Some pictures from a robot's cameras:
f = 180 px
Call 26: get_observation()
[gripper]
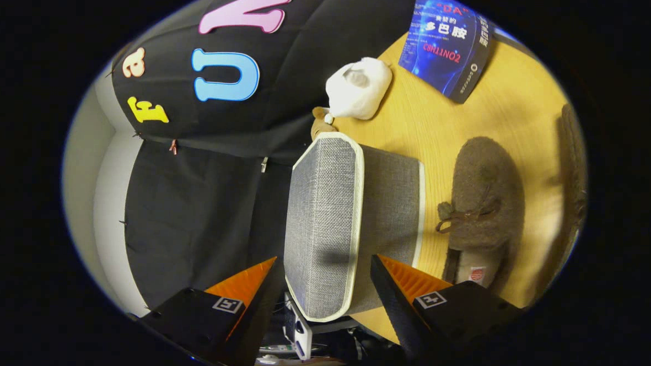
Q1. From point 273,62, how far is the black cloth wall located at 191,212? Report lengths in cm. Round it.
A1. Approx. 107 centimeters.

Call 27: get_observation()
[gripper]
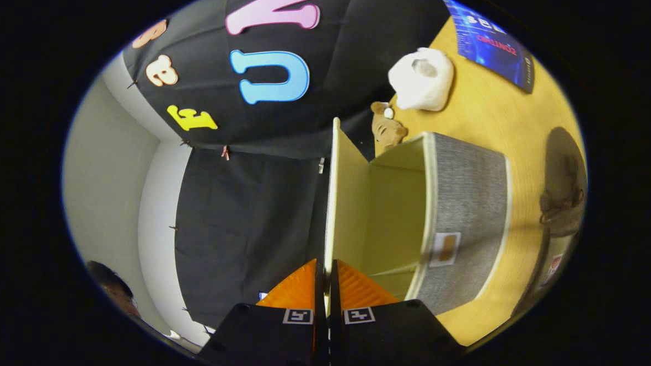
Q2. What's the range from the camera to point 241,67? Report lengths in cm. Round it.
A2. Approx. 49 centimeters.

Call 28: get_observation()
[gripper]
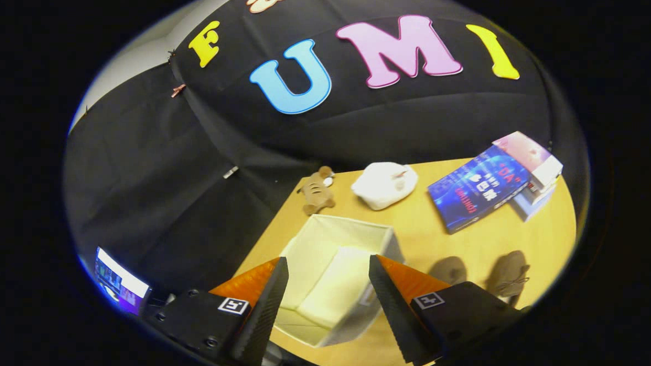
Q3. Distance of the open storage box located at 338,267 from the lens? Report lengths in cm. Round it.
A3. Approx. 41 centimeters.

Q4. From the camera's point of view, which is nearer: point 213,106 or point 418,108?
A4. Point 418,108.

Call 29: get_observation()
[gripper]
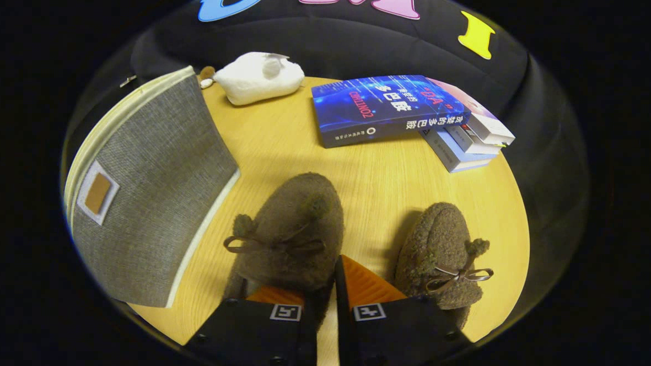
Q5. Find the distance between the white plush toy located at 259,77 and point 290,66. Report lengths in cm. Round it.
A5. Approx. 7 centimeters.

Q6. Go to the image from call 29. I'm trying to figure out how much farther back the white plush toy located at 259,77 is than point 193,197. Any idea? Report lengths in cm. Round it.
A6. Approx. 11 centimeters.

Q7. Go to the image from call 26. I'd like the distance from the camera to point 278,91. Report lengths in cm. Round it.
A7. Approx. 65 centimeters.

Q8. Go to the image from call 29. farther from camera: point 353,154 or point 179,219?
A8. Point 353,154.

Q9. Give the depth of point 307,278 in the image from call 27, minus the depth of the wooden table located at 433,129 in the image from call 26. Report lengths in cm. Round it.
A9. -15 centimeters.

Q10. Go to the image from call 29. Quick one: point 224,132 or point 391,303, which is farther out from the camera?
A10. Point 224,132.

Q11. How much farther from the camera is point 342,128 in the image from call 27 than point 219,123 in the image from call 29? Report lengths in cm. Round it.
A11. 64 centimeters.

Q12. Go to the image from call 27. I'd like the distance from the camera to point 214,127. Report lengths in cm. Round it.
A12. Approx. 92 centimeters.

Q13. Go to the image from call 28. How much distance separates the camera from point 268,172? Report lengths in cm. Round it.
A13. Approx. 104 centimeters.

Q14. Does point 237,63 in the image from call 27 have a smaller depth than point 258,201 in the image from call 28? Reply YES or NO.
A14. YES.

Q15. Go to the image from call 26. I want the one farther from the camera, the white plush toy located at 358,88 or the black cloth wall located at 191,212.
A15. The black cloth wall.

